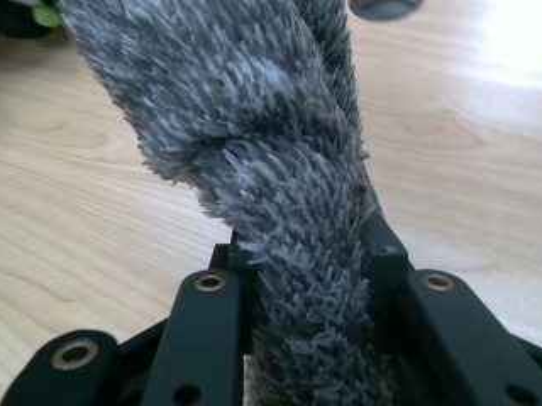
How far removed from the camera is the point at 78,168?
23.6 centimetres

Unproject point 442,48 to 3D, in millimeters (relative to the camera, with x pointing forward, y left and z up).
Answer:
(217, -102, 92)

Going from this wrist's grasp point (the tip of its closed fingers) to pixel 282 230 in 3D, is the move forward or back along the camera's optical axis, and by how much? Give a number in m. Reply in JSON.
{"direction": "back", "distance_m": 0.037}

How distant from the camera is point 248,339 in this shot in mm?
80

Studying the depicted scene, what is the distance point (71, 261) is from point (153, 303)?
0.195 ft

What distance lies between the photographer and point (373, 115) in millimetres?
206

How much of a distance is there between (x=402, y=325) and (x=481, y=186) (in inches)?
5.11

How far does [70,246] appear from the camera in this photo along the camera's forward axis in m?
0.21

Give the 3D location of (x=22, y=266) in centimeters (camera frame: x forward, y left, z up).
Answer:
(21.0, 14.3, -3.7)

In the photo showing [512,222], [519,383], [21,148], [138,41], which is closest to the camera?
[519,383]

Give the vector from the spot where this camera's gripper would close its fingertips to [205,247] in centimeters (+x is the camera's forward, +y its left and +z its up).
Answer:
(7.8, 4.3, -1.7)

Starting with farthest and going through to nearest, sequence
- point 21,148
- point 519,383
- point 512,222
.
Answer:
1. point 21,148
2. point 512,222
3. point 519,383

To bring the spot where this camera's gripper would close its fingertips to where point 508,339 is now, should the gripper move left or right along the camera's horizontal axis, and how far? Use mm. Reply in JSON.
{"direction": "right", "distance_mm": 28}

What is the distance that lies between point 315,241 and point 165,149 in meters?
0.04

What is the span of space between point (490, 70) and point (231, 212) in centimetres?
19.5

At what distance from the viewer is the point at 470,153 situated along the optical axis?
0.600 feet

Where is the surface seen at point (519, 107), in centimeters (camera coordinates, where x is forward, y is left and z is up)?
(18.8, -12.8, 4.9)

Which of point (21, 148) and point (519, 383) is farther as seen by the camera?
point (21, 148)

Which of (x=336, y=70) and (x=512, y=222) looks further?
(x=512, y=222)

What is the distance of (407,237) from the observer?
17.1 cm

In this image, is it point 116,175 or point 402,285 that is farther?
point 116,175

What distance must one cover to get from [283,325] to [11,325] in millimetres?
188

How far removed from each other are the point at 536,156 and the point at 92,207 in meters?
0.24

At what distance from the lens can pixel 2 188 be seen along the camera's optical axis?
0.797 feet

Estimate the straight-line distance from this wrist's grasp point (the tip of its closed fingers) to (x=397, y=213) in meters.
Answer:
0.08

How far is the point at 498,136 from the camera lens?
7.22 inches

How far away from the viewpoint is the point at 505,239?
161 mm
